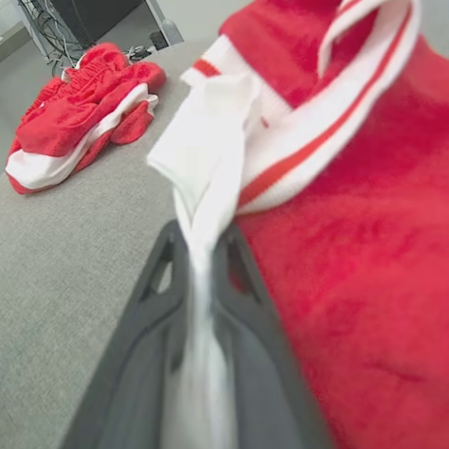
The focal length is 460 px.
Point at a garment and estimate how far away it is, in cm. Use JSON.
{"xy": [91, 111], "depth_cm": 39.0}
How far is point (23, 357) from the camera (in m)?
0.26
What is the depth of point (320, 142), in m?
0.11
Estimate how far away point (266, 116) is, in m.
0.12
